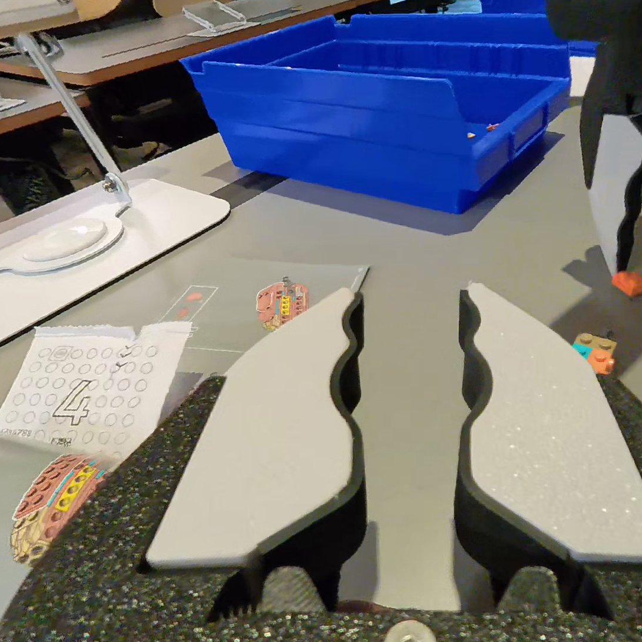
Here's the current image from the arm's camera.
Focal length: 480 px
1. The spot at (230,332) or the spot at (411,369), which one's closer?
spot at (411,369)
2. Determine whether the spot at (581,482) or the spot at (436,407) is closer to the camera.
spot at (581,482)
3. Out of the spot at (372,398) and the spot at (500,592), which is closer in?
spot at (500,592)
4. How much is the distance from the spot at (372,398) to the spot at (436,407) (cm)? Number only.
3.4
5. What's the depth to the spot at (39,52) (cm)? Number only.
43.2
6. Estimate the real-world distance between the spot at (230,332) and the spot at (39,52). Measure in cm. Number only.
30.0
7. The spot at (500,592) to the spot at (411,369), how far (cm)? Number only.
11.8
